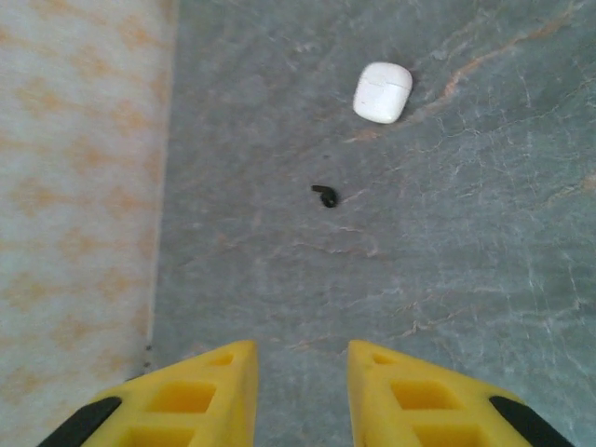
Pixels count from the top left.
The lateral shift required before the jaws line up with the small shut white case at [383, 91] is 64 millimetres to the right.
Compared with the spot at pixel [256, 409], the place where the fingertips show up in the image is higher.
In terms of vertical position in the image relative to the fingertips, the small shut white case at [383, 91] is further up.
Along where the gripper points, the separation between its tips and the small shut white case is 232 millimetres.
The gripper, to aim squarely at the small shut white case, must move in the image up.
